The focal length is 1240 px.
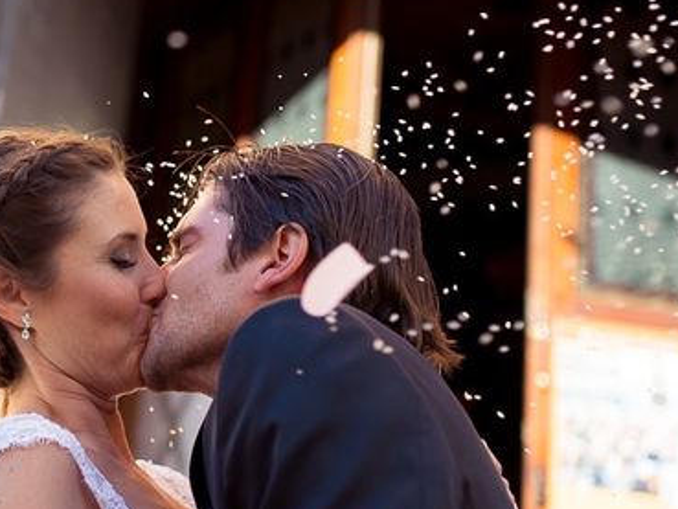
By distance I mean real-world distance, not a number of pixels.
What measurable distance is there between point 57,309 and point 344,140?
196 cm

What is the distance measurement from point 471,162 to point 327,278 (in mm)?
4502

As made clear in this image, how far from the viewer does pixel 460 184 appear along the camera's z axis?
5831mm

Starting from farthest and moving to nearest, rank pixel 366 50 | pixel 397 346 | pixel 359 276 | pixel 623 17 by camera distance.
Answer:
pixel 623 17 > pixel 366 50 > pixel 359 276 > pixel 397 346

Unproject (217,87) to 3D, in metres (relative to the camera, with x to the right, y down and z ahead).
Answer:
(-0.45, -0.61, 4.57)

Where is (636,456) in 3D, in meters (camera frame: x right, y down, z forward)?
(0.90, 0.62, 3.83)

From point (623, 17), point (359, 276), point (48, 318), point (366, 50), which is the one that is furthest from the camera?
point (623, 17)

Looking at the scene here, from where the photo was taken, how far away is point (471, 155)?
19.2 feet

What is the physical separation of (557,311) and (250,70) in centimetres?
135

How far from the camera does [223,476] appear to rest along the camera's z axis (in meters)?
1.14

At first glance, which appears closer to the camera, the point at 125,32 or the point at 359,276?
the point at 359,276

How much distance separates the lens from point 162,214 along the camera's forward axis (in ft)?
12.8

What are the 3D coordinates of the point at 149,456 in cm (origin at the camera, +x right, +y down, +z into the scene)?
(-62, 66, 402)

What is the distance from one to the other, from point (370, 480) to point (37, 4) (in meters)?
2.86

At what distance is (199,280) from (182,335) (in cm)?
8

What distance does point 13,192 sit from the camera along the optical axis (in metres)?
1.81

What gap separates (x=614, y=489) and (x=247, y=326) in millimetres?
2814

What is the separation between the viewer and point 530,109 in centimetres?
451

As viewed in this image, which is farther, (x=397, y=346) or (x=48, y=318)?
(x=48, y=318)

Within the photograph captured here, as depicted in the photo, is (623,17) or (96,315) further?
(623,17)

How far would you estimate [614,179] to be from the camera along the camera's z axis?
4025mm

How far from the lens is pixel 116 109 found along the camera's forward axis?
475 centimetres

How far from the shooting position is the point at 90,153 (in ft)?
6.26
